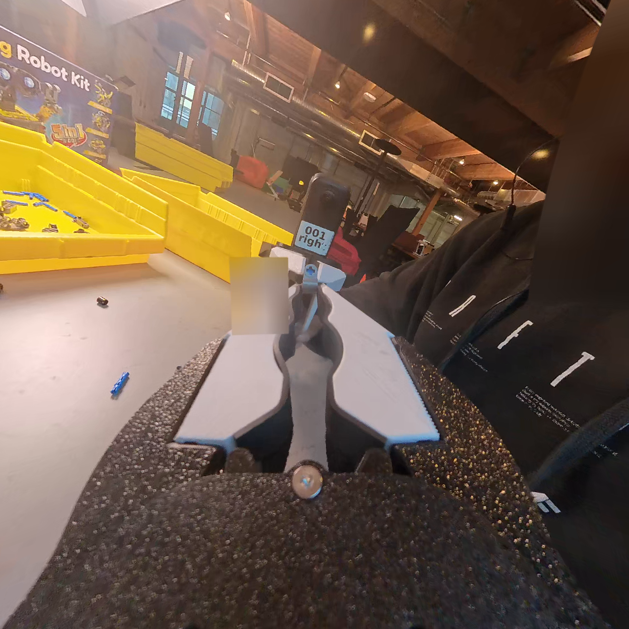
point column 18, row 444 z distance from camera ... 16 centimeters
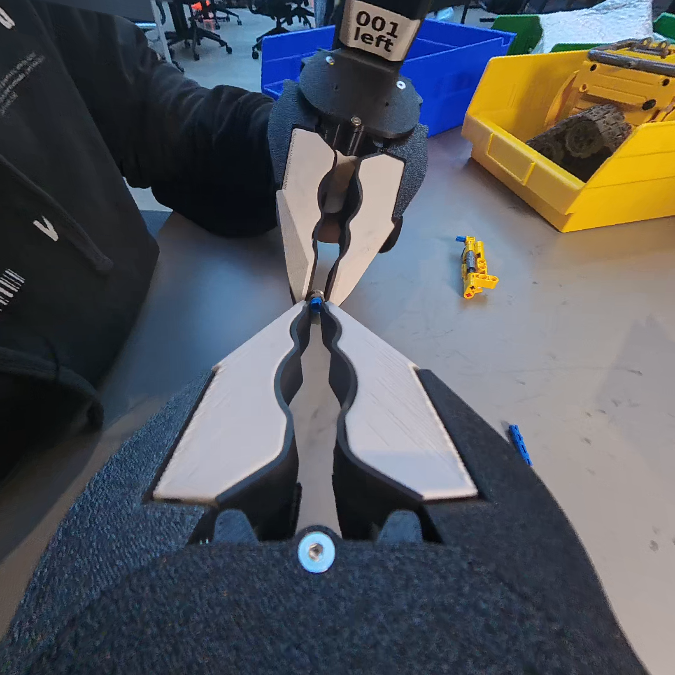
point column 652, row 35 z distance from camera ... 49 centimeters
